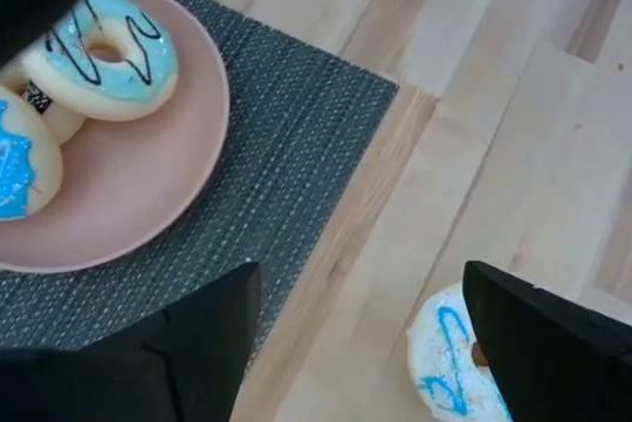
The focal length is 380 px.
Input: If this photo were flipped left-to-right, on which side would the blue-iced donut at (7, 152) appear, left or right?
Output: right
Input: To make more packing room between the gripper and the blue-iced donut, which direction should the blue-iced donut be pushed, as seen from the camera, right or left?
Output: left
